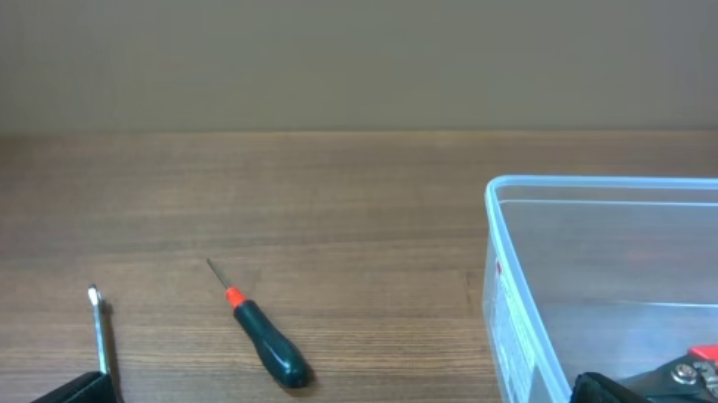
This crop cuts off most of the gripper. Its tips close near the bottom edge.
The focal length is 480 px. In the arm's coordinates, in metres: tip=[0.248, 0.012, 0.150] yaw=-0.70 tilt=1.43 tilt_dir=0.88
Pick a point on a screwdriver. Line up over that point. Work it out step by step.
Screwdriver: at (281, 358)
Going straight down, the gripper lands: below the picture
Offset right in the picture ≈ -0.042 m
Offset up in the picture ≈ 0.137 m
Picture right, in the arm's axes = (cos(yaw), sin(yaw)) = (cos(-0.70), sin(-0.70)) = (0.765, -0.644)
Picture up, in the arm's axes = (-sin(yaw), cos(yaw)) = (0.644, 0.765)
Move = offset right × picture right + offset up × picture up = -0.042 × (0.765, -0.644) + 0.137 × (0.644, 0.765) = (0.056, 0.132) m
Goal = tip + move = (0.248, 0.012) + (0.056, 0.132) = (0.304, 0.144) m
Length of the move = √(0.056² + 0.132²) = 0.143 m
Lined up already (within 0.02 m)? 0.143 ≥ 0.02, so no
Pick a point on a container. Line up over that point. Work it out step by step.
Container: at (645, 268)
Going straight down, the gripper lands: below the picture
Offset right in the picture ≈ 0.204 m
Offset up in the picture ≈ 0.195 m
Picture right, in the arm's axes = (cos(yaw), sin(yaw)) = (cos(-0.70), sin(-0.70)) = (0.765, -0.644)
Picture up, in the arm's axes = (-sin(yaw), cos(yaw)) = (0.644, 0.765)
Move = offset right × picture right + offset up × picture up = 0.204 × (0.765, -0.644) + 0.195 × (0.644, 0.765) = (0.282, 0.018) m
Goal = tip + move = (0.248, 0.012) + (0.282, 0.018) = (0.530, 0.030) m
Length of the move = √(0.282² + 0.018²) = 0.283 m
Lined up already (within 0.02 m)? 0.283 ≥ 0.02, so no
